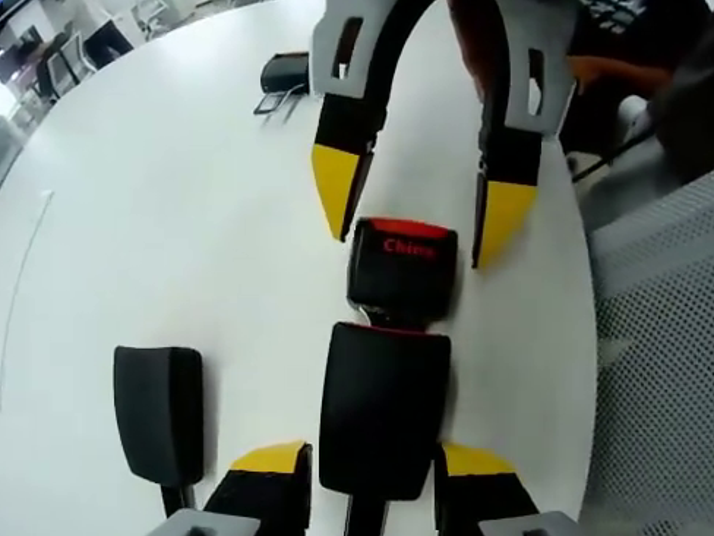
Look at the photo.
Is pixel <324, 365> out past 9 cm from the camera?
Yes.
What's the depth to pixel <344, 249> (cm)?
16.7 cm.
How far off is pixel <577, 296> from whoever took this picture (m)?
0.148 m.
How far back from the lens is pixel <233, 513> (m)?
0.052 m.
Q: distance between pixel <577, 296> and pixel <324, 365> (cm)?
14.9 cm.
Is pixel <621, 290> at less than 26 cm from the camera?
Yes.
